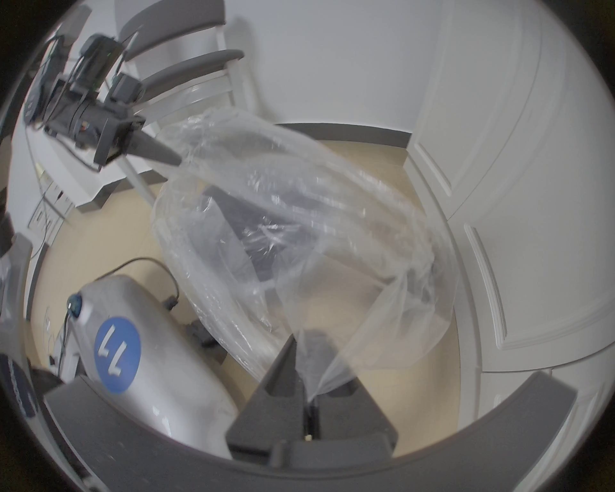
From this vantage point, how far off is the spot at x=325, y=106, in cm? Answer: About 62.2 cm.
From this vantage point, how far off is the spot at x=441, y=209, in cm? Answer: About 41.7 cm.
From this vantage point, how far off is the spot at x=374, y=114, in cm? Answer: About 62.6 cm.
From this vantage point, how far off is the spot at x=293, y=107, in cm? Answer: About 63.5 cm.
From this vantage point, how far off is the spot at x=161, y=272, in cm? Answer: About 41.7 cm.
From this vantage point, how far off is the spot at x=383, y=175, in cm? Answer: About 62.3 cm.
